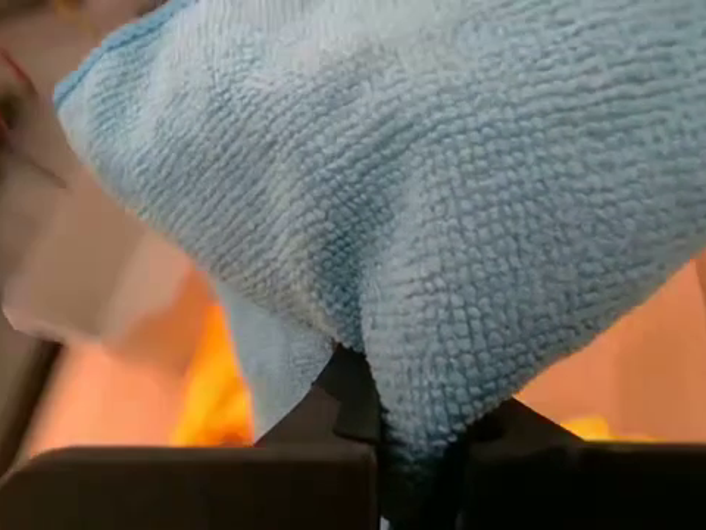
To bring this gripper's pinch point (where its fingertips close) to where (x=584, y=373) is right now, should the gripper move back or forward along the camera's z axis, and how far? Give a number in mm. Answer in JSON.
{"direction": "forward", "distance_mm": 172}

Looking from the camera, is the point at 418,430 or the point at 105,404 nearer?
the point at 418,430

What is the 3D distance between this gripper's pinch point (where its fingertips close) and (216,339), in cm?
27.8

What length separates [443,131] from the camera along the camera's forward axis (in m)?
0.076

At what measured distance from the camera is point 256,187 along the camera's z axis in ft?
0.289

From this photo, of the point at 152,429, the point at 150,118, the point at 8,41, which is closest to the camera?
the point at 150,118

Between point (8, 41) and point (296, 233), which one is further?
point (8, 41)

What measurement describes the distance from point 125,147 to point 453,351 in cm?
7.9

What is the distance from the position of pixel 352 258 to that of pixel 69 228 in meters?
0.397

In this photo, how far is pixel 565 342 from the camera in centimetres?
7.2

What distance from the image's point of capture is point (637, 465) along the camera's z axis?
3.5cm

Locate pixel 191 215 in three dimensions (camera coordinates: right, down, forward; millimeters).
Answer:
(-32, -10, 94)

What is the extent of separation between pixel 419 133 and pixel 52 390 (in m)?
0.449

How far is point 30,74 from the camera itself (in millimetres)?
2870

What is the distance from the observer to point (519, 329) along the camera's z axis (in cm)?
7.1

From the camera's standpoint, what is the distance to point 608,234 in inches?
2.78

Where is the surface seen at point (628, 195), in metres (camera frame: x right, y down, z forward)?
(0.040, -0.010, 0.070)

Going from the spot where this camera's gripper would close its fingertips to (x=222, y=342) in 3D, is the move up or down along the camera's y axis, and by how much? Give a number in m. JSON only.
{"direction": "down", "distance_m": 0.038}

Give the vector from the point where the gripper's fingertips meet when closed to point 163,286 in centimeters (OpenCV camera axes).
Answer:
(-17.7, -0.1, 31.2)

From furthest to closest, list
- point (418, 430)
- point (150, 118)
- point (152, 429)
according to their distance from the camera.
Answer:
1. point (152, 429)
2. point (150, 118)
3. point (418, 430)

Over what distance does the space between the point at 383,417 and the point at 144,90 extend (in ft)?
0.278

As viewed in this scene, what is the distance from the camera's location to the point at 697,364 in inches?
10.47

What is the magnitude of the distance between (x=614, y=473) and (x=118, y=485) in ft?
0.119

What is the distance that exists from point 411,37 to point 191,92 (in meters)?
0.044

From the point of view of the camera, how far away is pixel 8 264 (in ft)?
6.621

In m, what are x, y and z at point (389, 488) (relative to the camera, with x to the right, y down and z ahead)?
(0.005, 0.033, 0.070)

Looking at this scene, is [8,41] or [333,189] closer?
[333,189]
